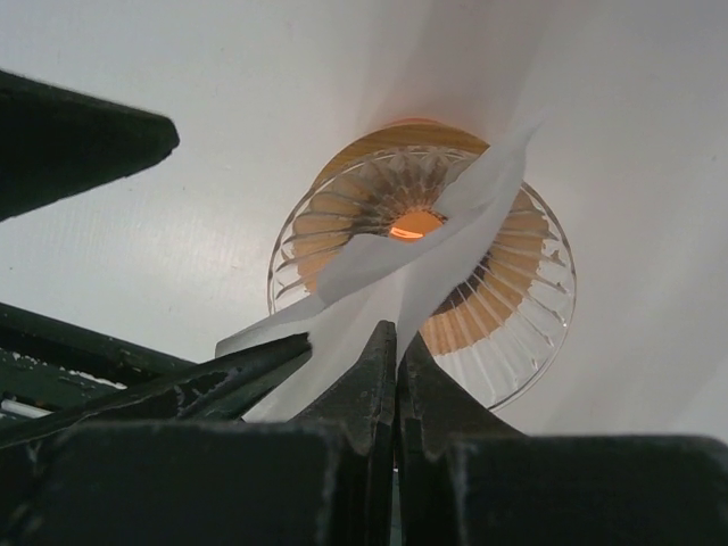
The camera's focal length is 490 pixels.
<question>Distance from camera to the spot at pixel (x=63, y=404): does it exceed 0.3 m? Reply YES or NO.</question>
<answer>YES</answer>
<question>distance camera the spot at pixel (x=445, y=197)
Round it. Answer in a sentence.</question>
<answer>The depth of the spot at pixel (x=445, y=197) is 0.19 m.</answer>
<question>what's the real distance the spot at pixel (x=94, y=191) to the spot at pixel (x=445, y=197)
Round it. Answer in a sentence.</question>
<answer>The real-world distance between the spot at pixel (x=94, y=191) and the spot at pixel (x=445, y=197) is approximately 0.28 m.</answer>
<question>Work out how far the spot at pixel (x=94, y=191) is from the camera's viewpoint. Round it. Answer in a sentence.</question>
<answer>The estimated depth of the spot at pixel (x=94, y=191) from the camera is 0.35 m.</answer>
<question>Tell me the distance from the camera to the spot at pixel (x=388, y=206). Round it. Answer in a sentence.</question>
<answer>The distance between the lens and the spot at pixel (x=388, y=206) is 0.19 m.</answer>
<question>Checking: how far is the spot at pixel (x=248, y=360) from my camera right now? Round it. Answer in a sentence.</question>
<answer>The camera is separated from the spot at pixel (x=248, y=360) by 0.11 m.</answer>
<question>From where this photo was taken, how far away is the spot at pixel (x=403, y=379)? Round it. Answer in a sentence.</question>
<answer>Seen from the camera, the spot at pixel (x=403, y=379) lies at a depth of 0.10 m.</answer>
